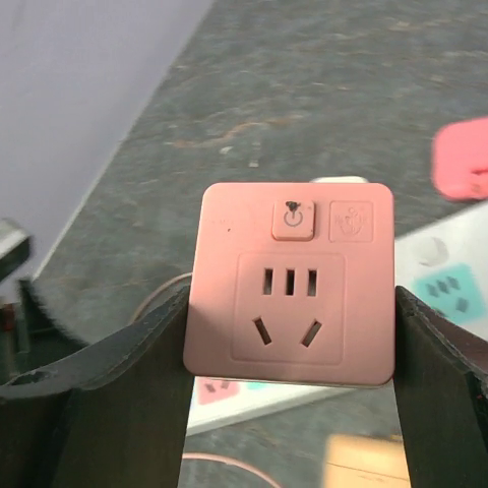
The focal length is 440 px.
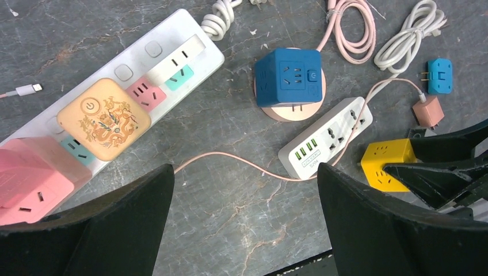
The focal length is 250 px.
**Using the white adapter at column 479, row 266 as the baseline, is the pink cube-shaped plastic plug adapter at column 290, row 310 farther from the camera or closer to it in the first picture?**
closer

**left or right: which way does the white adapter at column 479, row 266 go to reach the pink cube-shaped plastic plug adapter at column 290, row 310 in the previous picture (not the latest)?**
left

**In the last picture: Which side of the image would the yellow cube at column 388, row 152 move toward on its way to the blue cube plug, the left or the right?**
left

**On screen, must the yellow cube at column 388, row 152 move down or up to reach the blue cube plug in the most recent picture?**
up

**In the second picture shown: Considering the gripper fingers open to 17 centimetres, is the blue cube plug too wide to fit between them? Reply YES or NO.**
NO

